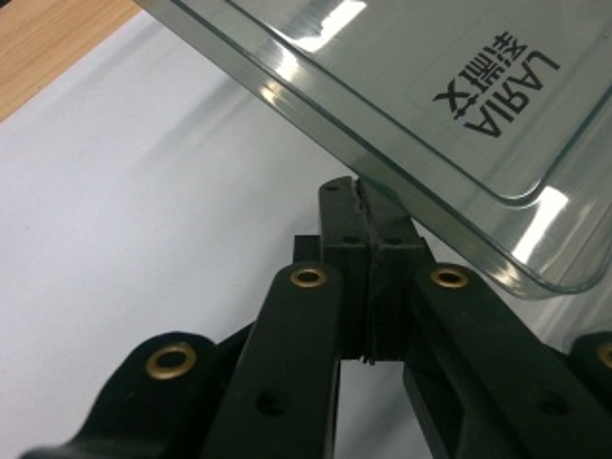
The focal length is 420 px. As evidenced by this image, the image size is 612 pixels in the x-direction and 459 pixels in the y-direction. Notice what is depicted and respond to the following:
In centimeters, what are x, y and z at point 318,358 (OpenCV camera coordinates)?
(0.2, 1.8, 5.9)

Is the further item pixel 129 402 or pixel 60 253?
pixel 60 253

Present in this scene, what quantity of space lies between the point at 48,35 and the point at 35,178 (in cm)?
10.2

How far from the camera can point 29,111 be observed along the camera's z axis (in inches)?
6.01

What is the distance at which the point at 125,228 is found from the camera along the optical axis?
0.126 m

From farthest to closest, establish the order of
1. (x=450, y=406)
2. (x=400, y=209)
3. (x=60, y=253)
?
1. (x=60, y=253)
2. (x=400, y=209)
3. (x=450, y=406)

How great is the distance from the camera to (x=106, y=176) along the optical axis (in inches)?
5.31

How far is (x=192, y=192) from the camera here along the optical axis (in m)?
0.127

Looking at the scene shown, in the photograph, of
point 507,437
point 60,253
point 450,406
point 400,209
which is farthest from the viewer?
point 60,253

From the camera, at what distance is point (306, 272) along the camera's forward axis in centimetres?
8.1

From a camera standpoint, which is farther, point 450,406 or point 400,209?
point 400,209

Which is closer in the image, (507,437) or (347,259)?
(507,437)

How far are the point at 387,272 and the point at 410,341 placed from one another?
0.048 ft

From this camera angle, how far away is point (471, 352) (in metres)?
0.059

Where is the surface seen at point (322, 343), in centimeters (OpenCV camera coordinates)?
(0.3, 1.7, 6.2)

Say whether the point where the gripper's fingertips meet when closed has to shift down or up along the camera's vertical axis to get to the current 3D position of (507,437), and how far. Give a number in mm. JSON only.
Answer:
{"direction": "down", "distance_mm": 18}

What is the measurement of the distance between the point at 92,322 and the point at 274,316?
0.071 m

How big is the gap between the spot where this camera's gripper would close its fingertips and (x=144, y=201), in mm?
69

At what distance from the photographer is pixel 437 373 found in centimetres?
7.3

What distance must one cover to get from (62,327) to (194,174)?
2.21 inches

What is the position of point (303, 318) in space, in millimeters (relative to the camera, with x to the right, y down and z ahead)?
(0, 15, 68)

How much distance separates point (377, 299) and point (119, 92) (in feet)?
0.395

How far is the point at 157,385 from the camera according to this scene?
0.058 m

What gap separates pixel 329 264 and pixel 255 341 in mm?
28

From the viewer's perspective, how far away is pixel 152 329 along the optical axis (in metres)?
0.111

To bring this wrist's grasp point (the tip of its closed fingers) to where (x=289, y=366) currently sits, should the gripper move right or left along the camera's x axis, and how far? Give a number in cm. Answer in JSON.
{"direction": "left", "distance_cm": 1.8}

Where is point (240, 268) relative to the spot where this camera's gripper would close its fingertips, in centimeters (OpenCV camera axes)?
(-3.4, 0.4, 0.2)
